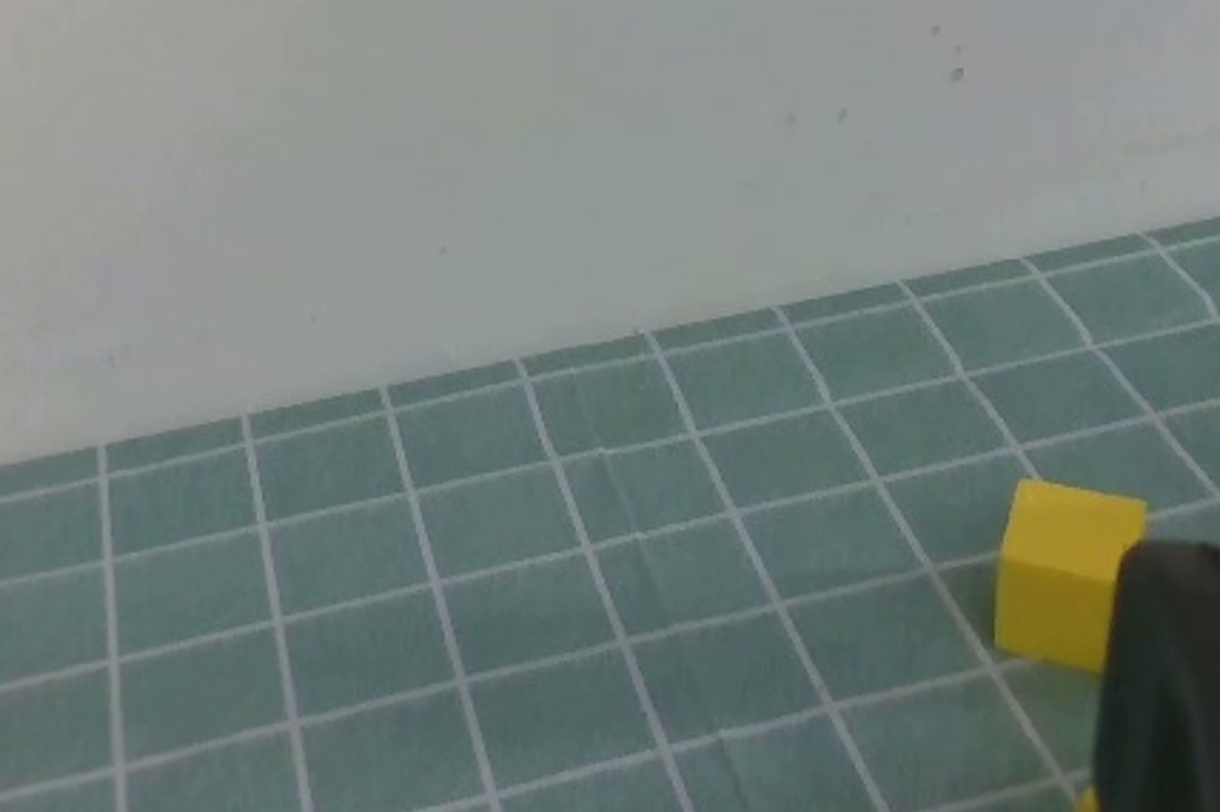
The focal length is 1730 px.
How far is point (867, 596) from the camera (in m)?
0.564
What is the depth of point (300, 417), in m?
0.666
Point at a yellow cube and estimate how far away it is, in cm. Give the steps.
Pixel: (1067, 542)
Endpoints: (1042, 656), (1084, 491)
Size in the image = √((1084 − 1042)² + (656 − 491)²) = 170 px
Real size ≈ 5.2 cm
Distance = focal length × real size / size in the image = 1730 × 5.2 / 170 = 52.9 cm
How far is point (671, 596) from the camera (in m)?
0.570
